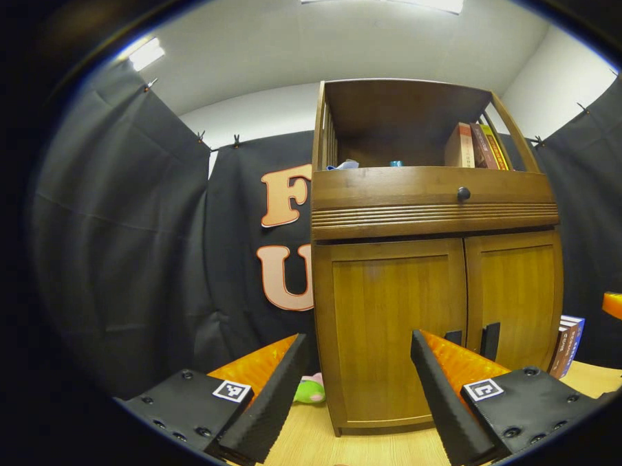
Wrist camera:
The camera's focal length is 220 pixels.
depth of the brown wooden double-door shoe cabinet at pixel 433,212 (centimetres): 34.1
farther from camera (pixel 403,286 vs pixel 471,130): pixel 471,130
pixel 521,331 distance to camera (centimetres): 25.3
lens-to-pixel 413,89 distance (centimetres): 53.8
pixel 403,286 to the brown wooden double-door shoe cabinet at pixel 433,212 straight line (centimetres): 16.0
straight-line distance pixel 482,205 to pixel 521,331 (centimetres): 32.8
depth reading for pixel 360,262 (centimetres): 36.7
